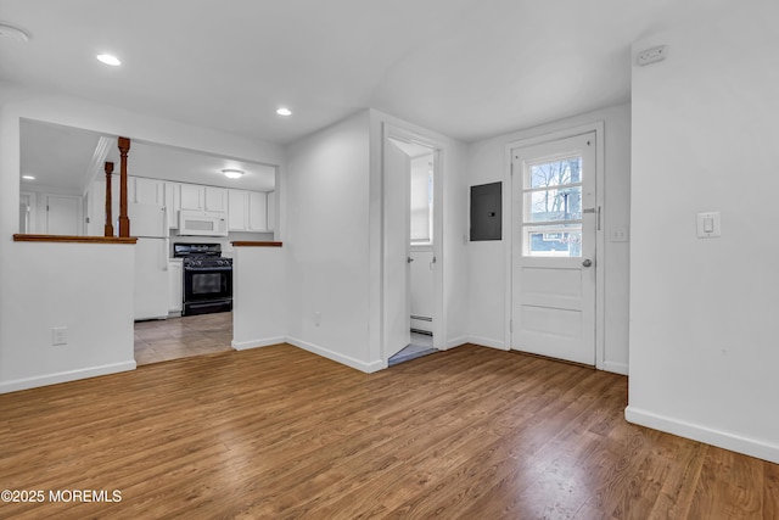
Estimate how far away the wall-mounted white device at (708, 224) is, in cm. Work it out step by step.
Edge pixels: (708, 212), (708, 237)
Real span ≈ 13.6 cm
Span in pixels = 237 - 212 = 25 px
Focal length ≈ 370 px
Distance = focal length * real span / span in pixels = 370 * 13.6 / 25 = 201.3 cm
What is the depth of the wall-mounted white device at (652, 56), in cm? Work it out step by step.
Edge pixels: (634, 60), (666, 51)
Real span ≈ 18.6 cm
Span in pixels = sqrt((666 - 634)^2 + (60 - 51)^2) = 33 px
Distance = focal length * real span / span in pixels = 370 * 18.6 / 33 = 208.5 cm
